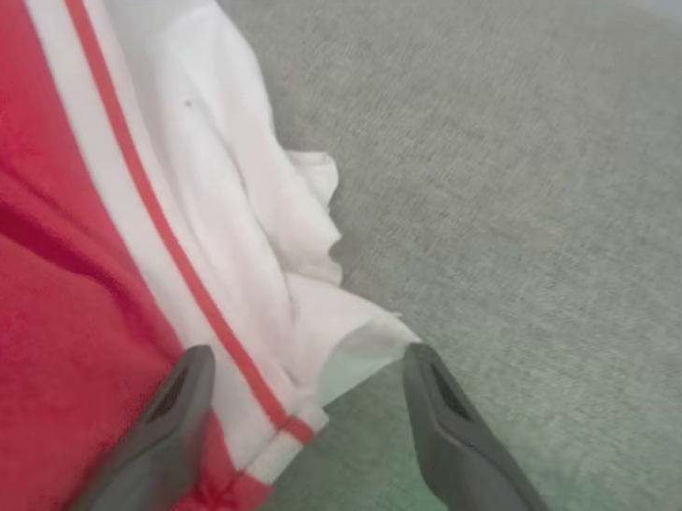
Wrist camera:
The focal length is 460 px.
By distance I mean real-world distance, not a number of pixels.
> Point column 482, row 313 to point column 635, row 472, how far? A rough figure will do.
I get 0.06 m.
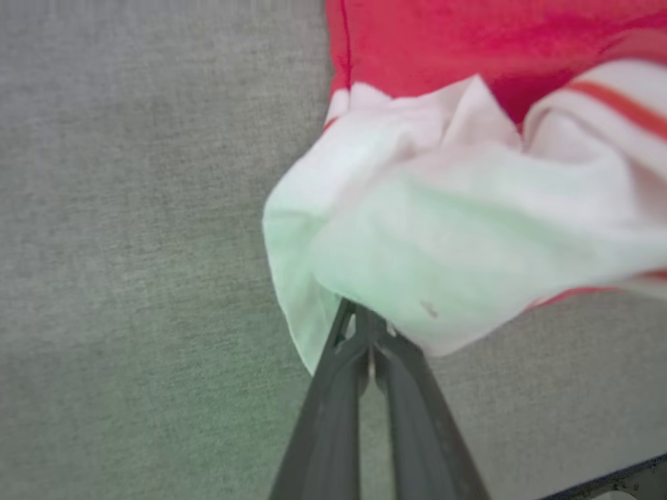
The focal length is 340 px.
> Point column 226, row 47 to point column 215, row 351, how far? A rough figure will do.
I get 0.11 m.
